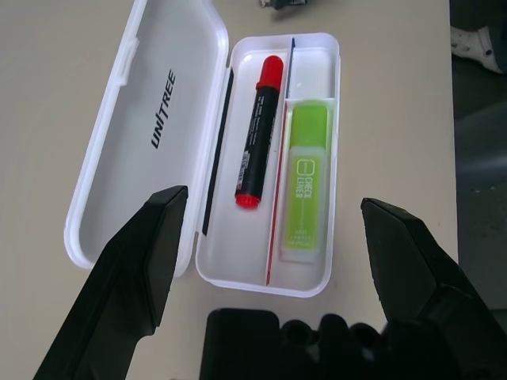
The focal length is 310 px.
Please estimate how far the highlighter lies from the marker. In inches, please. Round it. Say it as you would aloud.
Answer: two inches
